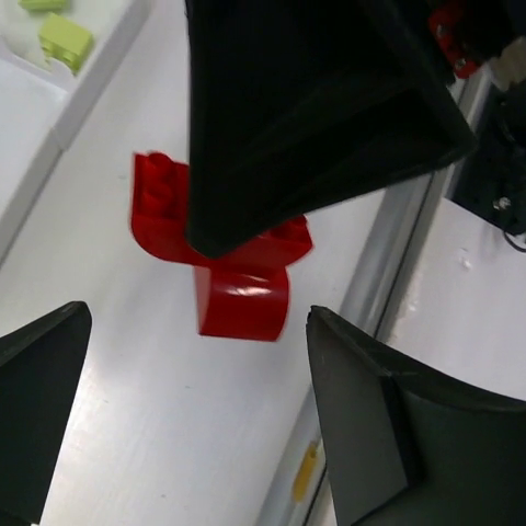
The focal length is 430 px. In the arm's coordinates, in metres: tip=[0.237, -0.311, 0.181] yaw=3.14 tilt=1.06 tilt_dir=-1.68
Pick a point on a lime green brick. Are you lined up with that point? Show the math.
Lime green brick: at (65, 41)
Where the gripper would land if it went straight down: (190, 316)
Gap right in the image ≈ -0.073 m
Gap up in the image ≈ 0.191 m
Image right, in the arm's axes = (cos(yaw), sin(yaw)) = (cos(3.14), sin(3.14)) = (-1.000, 0.002)
Image up, in the arm's axes = (-sin(yaw), cos(yaw)) = (-0.002, -1.000)
Move = gap right · image right + gap up · image up = -0.073 · (-1.000, 0.002) + 0.191 · (-0.002, -1.000) = (0.073, -0.191) m
New position = tip + move = (0.237, -0.311) + (0.073, -0.191) = (0.310, -0.502) m
Distance to move = √(0.073² + (-0.191)²) = 0.204 m
Lined up (within 0.02 m)? 0.204 ≥ 0.02, so no
